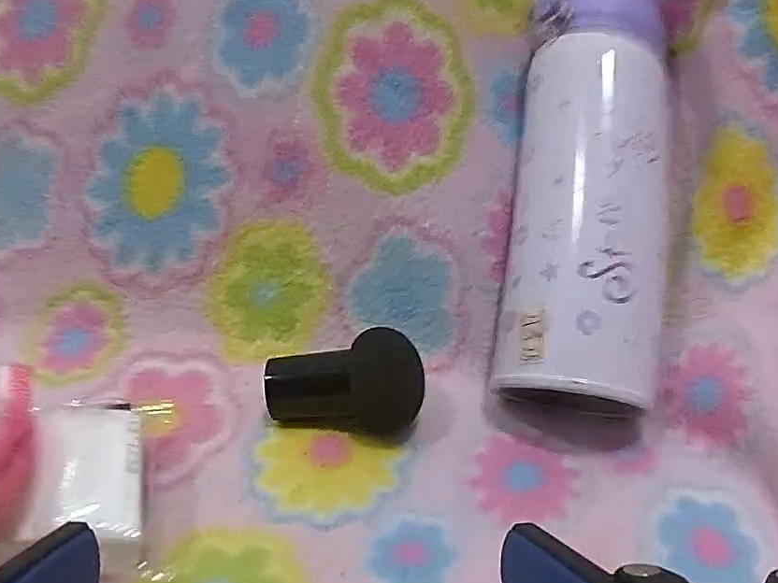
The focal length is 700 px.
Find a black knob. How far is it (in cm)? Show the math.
Pixel: (345, 386)
Edge pixels: (264, 383), (425, 383)
Size in pixels = 425 − 264 = 161 px
Real size ≈ 5.7 cm
Distance from the camera = focal length × real size / size in pixels = 700 × 5.7 / 161 = 24.8 cm
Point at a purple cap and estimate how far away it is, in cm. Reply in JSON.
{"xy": [610, 7], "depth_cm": 24.3}
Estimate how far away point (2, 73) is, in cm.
28.0
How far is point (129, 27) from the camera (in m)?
0.272
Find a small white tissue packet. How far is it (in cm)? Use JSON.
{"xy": [93, 484], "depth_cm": 19.5}
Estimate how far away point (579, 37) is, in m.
0.246
